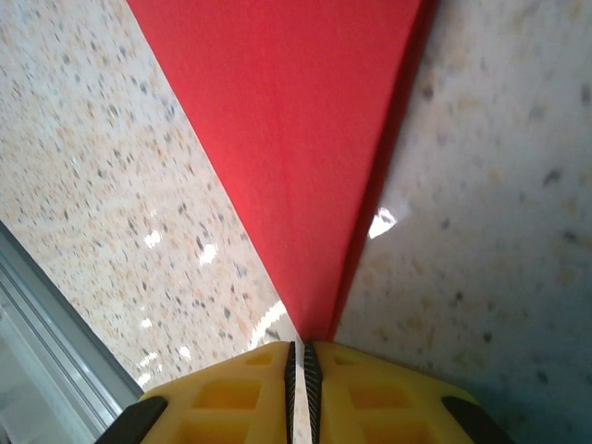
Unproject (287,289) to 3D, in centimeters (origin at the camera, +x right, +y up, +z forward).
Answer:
(-0.2, -1.5, 8.6)

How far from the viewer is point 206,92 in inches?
3.15

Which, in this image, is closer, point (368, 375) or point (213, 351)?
point (368, 375)

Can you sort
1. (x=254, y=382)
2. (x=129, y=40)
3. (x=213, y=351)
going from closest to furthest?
(x=254, y=382)
(x=129, y=40)
(x=213, y=351)

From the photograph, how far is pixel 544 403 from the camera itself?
61mm

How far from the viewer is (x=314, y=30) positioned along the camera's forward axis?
0.06 meters

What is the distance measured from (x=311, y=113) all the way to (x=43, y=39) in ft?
0.40

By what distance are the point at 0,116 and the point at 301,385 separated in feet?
0.65

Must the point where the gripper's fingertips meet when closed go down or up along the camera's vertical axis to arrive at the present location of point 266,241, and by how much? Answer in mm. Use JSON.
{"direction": "up", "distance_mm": 31}

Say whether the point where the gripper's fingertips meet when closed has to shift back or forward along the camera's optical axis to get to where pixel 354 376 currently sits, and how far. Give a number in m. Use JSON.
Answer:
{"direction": "back", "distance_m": 0.022}

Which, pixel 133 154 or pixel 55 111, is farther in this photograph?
pixel 55 111

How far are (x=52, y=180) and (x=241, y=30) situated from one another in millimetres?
140

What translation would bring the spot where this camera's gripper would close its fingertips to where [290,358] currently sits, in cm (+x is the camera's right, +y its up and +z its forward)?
(-0.3, 0.4, -1.0)

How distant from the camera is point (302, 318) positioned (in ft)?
0.28

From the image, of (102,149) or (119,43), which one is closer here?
(119,43)

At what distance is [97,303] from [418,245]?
0.17 m

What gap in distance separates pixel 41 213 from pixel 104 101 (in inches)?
4.13

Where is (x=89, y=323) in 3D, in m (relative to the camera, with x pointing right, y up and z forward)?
(-0.111, -0.052, 0.191)

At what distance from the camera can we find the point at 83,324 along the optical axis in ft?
0.70

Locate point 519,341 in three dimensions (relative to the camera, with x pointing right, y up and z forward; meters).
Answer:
(0.038, -0.020, 0.061)

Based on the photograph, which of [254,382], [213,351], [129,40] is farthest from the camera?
[213,351]

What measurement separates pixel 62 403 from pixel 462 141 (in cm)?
34.7

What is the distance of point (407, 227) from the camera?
0.219 feet

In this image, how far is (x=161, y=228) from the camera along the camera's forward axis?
0.12 meters

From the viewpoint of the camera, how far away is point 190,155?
0.324 ft

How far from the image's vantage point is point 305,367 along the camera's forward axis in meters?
0.09

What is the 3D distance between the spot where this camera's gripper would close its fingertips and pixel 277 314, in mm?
13
